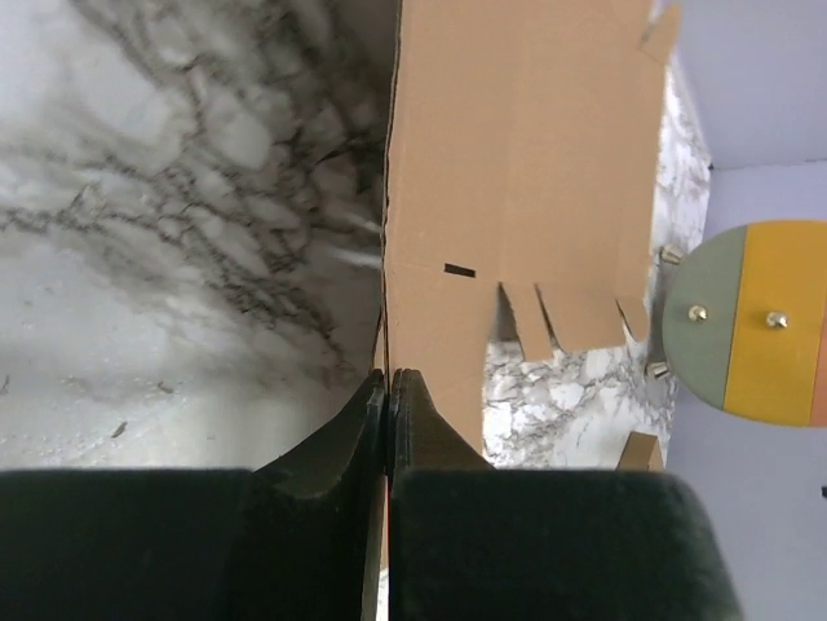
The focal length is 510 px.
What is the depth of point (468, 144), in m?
0.301
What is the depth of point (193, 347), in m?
0.192
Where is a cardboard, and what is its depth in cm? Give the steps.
Pixel: (641, 453)
Opposite edges: (624, 451), (660, 452)
Apparent size = √((660 − 624)² + (452 − 451)²) = 36 px
Physical size ≈ 4.4 cm
Distance from the camera = focal length × physical size / apparent size = 510 × 4.4 / 36 = 62.3 cm
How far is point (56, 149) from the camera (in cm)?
15.2
